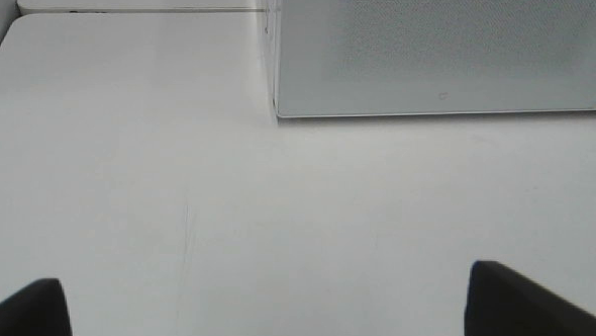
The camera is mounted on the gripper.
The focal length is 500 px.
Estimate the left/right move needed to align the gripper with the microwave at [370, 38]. Approximately 4.0 in right.
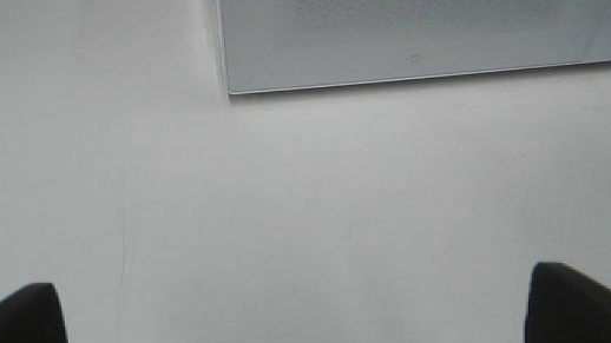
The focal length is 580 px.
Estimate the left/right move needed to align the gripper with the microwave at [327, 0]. Approximately 1.1 in right.
